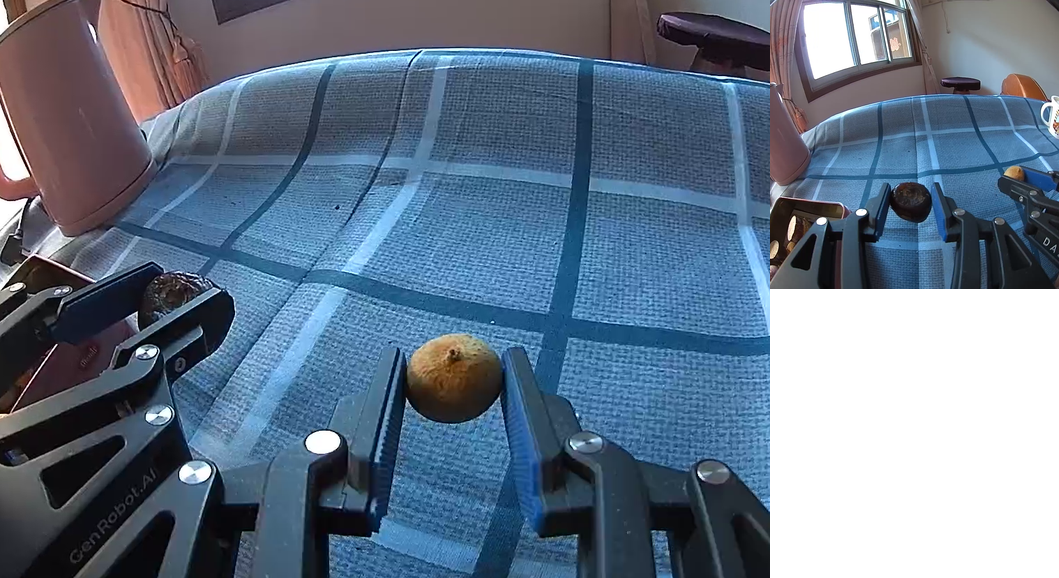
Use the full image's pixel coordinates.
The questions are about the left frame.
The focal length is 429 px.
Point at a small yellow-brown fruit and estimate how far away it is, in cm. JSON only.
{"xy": [454, 375], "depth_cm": 10.5}
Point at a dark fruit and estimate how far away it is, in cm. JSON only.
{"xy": [173, 292], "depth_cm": 14.2}
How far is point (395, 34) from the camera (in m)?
1.237
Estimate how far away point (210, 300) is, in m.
0.131
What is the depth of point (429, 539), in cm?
11.6
